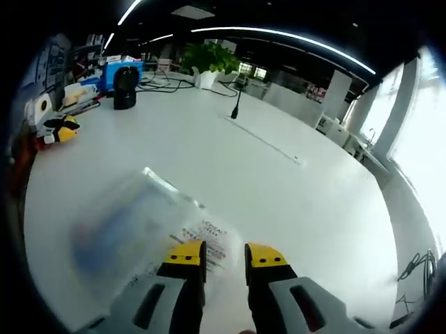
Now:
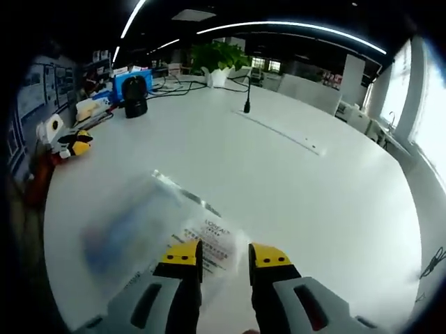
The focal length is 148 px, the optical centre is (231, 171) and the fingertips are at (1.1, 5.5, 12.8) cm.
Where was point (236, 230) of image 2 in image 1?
[231, 231]
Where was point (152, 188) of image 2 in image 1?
[145, 186]
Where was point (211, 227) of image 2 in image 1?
[209, 228]
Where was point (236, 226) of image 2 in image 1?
[230, 227]
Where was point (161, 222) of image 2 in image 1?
[157, 221]
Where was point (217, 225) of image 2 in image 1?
[214, 225]
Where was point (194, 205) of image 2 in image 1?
[189, 205]
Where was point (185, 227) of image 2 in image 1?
[183, 227]
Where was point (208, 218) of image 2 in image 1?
[205, 219]
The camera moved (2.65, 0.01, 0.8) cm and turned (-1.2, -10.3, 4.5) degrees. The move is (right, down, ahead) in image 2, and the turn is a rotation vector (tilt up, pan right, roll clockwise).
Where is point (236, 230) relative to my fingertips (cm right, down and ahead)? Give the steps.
In image 1: (231, 231)
Lens distortion: small
With the camera's turn undone = (231, 231) rotated by (1.2, 10.3, -4.5) degrees = (262, 227)
Parallax in x = 262 - 236 = 26 px
Pixels from centre = 262 - 231 = 31 px
Depth = (focal length · move right - pixels from centre · move ahead) / parallax = (148 · 2.65 - 31 · 0.8) / 26 = (392.2 - 24.8) / 26 = 367.4 / 26 = 14.1 cm
Right of the camera ≈ 0.5 cm
Down from the camera ≈ 5.9 cm
Offset = (right, down, depth) - fingertips = (0.5, 5.9, 14.1) - (1.1, 5.5, 12.8) = (-0.6, 0.4, 1.3) cm
Between the fingers? maybe
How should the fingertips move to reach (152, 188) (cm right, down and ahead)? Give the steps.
In image 1: (145, 186)
Lens distortion: noticeable, but triangulation still works here
With the camera's turn undone = (145, 186) rotated by (1.2, 10.3, -4.5) degrees = (179, 187)
Parallax in x = 179 - 152 = 27 px
Pixels from centre = 179 - 231 = -52 px
Depth = (focal length · move right - pixels from centre · move ahead) / parallax = (148 · 2.65 - (-52) · 0.8) / 27 = (392.2 - (-41.6)) / 27 = 433.8 / 27 = 16.1 cm
Right of the camera ≈ -9.5 cm
Down from the camera ≈ 2.0 cm
Offset = (right, down, depth) - fingertips = (-9.5, 2.0, 16.1) - (1.1, 5.5, 12.8) = (-10.6, -3.5, 3.3) cm
Between the fingers? no
